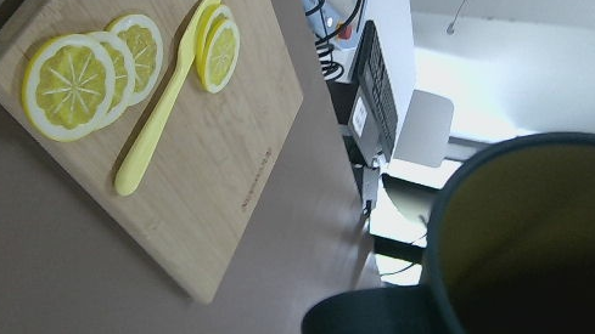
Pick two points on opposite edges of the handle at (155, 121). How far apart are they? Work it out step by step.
Actual size ≈ 10.2 cm
Edges: (120, 193), (187, 60)
Apparent size = sqrt((187 - 120)^2 + (193 - 60)^2) = 149 px
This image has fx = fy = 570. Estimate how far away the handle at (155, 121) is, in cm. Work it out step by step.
Depth = focal length * actual size / apparent size = 570 * 10.2 / 149 = 39.0 cm
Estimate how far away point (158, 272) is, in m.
0.45
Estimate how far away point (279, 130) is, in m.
0.59
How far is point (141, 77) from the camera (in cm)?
36.4
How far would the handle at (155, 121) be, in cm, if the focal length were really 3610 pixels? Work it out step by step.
Depth = focal length * actual size / apparent size = 3610 * 10.2 / 149 = 247.1 cm
